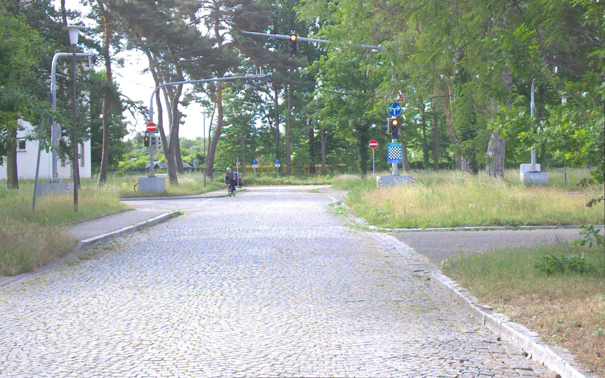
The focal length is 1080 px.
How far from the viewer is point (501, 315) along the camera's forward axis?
35.3ft

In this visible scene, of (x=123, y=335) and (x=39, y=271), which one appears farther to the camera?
(x=39, y=271)

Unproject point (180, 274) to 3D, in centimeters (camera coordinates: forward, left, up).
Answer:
(1554, 173, -128)

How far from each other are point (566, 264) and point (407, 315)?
247 cm

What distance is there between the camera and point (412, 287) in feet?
45.9

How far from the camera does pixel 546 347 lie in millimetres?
8643

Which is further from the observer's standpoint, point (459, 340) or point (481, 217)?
point (481, 217)

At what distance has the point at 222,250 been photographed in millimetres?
19462

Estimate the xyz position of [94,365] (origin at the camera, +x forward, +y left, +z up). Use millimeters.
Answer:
(8354, 1598, -1387)

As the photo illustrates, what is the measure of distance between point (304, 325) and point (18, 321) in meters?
3.04

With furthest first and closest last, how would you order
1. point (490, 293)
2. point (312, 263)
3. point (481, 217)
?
point (481, 217) > point (312, 263) > point (490, 293)

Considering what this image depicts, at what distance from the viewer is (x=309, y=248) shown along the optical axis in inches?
789

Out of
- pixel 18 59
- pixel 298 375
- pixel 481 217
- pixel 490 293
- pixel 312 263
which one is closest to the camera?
pixel 298 375

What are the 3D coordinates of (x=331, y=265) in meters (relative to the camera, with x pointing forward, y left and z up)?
(16.78, -0.48, -1.24)

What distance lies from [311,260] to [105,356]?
29.4 feet

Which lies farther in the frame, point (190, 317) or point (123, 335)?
point (190, 317)

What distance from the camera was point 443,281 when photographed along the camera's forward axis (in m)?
14.6

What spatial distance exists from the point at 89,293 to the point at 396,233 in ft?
41.2

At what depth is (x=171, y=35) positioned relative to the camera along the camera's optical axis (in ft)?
229

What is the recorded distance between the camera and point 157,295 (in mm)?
12906

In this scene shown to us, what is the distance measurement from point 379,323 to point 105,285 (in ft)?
16.2

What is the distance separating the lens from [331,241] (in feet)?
71.5

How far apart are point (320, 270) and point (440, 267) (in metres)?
2.15
